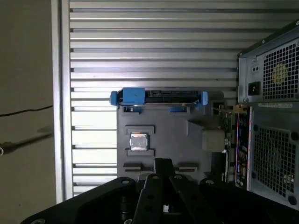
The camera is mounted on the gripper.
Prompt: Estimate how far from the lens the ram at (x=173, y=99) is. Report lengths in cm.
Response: around 22.3 centimeters

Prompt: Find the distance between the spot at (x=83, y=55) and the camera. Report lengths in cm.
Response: around 37.2 centimeters

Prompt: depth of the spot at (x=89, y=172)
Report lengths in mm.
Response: around 384 millimeters

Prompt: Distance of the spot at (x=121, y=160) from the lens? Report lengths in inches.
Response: around 14.8 inches

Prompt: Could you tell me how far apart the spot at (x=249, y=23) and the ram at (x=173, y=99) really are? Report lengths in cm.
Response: around 28.4 centimeters

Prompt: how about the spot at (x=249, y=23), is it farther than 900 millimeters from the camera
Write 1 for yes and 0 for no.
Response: 0

